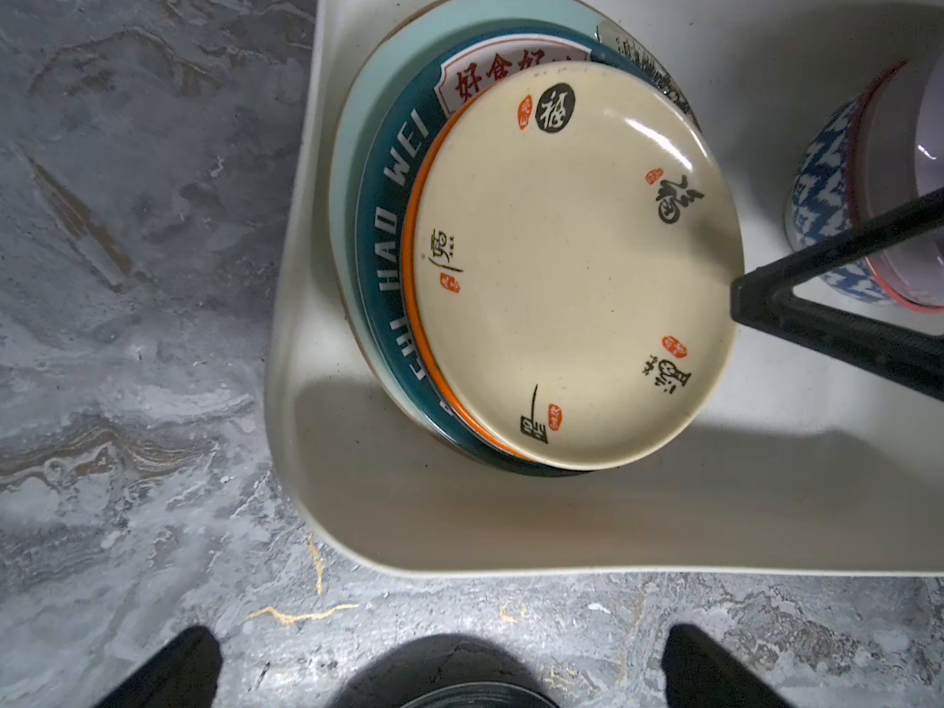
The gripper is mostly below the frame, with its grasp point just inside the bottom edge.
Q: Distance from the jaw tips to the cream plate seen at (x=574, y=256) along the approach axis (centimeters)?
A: 14.3 centimeters
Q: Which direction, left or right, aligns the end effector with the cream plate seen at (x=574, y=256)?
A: Right
